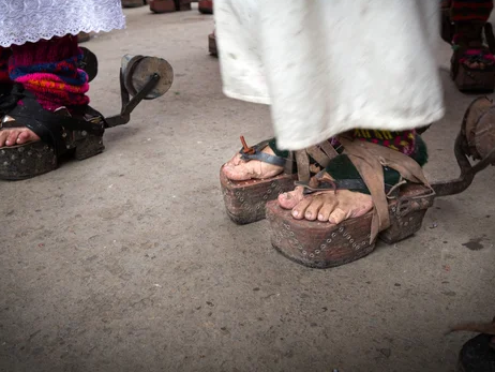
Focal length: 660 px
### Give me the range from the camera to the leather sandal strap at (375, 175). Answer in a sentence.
The leather sandal strap at (375, 175) sits about 38.4 in away.

